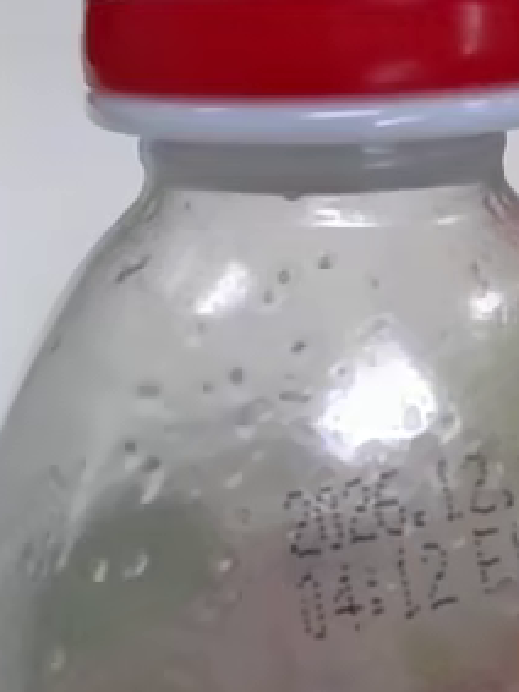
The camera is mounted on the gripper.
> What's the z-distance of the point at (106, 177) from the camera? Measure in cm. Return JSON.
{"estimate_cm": 59}
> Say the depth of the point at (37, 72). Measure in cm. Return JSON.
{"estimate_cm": 63}
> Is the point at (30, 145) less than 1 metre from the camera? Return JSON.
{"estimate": true}
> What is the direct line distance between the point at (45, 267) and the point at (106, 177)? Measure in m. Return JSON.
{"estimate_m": 0.07}
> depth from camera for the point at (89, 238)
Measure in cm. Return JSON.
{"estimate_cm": 56}
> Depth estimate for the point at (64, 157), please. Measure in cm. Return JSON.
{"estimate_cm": 60}
